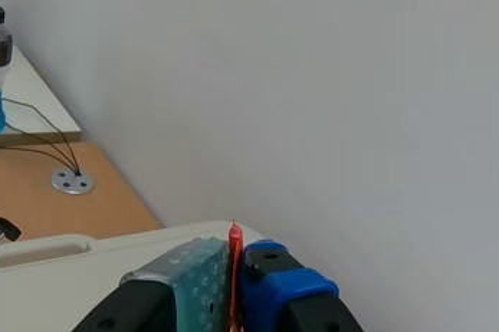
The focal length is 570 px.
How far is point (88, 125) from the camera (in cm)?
114.0
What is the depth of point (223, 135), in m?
0.86
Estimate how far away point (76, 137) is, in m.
1.13
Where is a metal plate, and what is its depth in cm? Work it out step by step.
Position in the image: (75, 184)
Endpoints: (51, 175), (91, 188)
Size in pixels = √((91 − 51)² + (188 − 175)²) = 42 px
Real size ≈ 7.3 cm
Distance from the camera = focal length × real size / size in pixels = 570 × 7.3 / 42 = 99.1 cm
